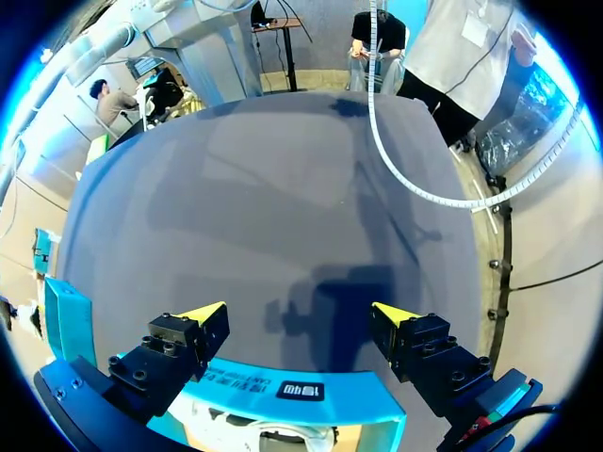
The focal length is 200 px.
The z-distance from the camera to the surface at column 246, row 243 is 13.1 inches.
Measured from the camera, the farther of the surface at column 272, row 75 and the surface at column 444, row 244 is the surface at column 272, row 75.
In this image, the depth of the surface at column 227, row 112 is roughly 18.4 inches.
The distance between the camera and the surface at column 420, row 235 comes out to 12.0 inches.
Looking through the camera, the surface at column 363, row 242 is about 12.3 inches away.
